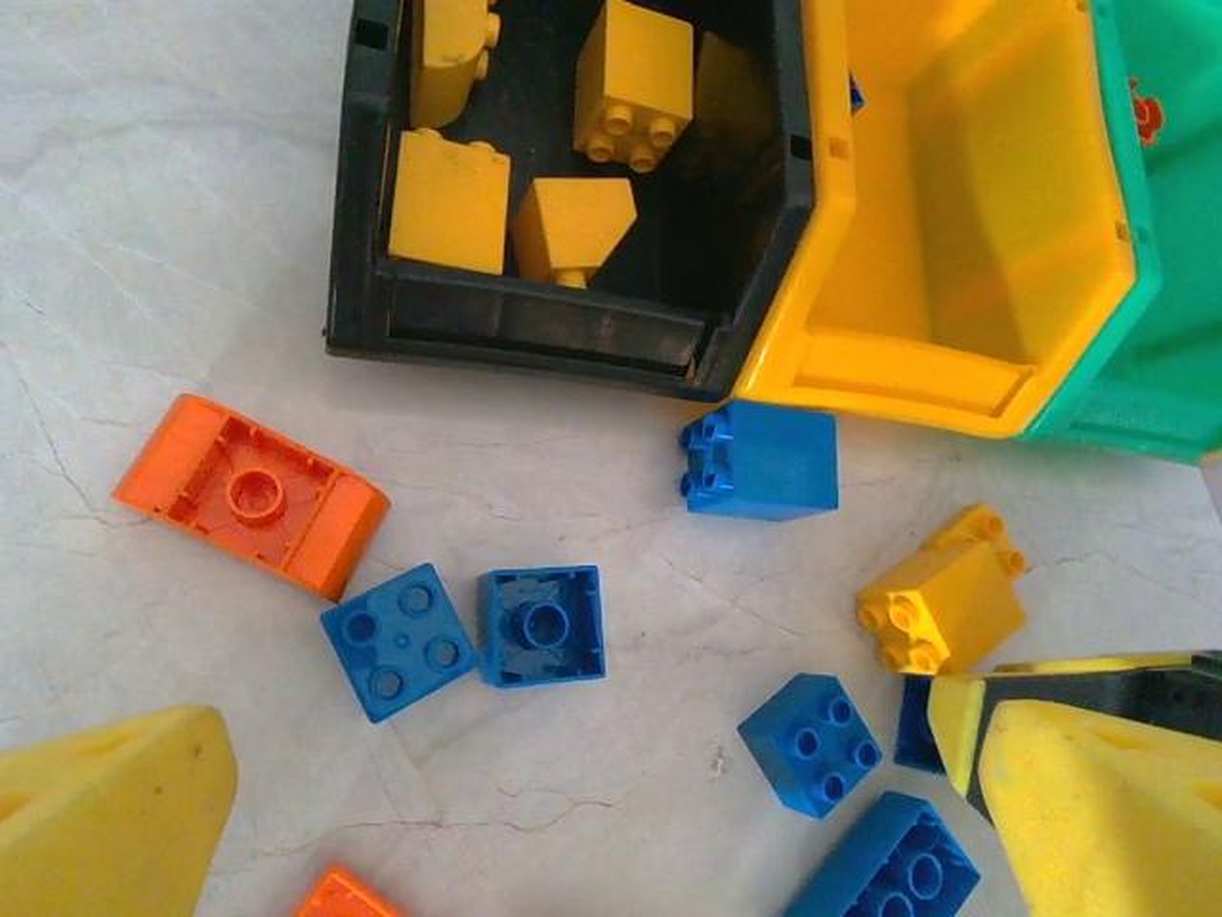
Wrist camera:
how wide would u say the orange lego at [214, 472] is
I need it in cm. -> 3.1 centimeters
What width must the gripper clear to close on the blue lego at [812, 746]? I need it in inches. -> 1.4 inches
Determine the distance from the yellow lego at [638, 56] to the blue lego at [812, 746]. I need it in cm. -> 22.7 centimeters
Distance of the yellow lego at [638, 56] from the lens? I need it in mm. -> 244 millimeters
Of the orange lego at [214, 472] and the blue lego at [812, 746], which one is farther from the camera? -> The blue lego
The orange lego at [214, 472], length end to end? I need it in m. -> 0.059 meters
